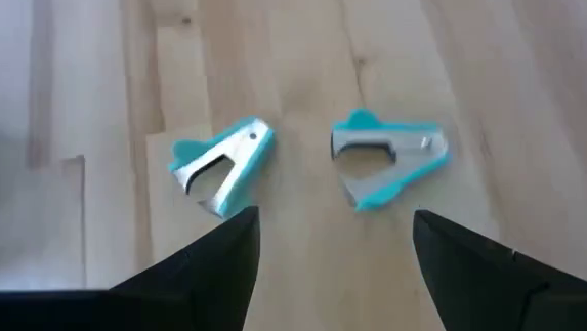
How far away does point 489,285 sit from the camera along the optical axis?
0.220ft

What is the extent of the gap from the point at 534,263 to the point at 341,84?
0.159 m

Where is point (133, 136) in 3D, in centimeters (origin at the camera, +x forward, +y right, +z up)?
(21.2, -10.0, 1.8)

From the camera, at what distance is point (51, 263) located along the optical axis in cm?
20.4

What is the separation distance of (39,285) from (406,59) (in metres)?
0.262

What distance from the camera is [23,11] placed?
0.256 meters

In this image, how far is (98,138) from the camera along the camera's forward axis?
217mm

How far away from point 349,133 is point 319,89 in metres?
0.039

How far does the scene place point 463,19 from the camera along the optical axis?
212 mm

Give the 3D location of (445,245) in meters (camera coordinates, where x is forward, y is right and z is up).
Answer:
(0.084, 0.039, -0.021)

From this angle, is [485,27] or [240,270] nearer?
[240,270]

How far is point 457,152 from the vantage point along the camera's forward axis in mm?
192

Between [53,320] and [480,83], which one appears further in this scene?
[480,83]

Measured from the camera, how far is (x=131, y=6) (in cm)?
23.6

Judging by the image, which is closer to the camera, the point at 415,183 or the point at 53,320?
the point at 53,320

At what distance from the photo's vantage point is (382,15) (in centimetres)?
21.4

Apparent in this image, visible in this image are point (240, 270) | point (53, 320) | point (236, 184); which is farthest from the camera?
point (236, 184)

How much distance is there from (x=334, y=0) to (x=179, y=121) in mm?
126

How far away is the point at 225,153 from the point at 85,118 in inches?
4.20

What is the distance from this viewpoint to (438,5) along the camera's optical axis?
0.216 metres

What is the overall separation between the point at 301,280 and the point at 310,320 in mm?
22

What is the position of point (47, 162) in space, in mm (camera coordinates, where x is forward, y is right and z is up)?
(220, -159, 2)

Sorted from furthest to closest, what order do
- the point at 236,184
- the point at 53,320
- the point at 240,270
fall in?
the point at 236,184 → the point at 240,270 → the point at 53,320
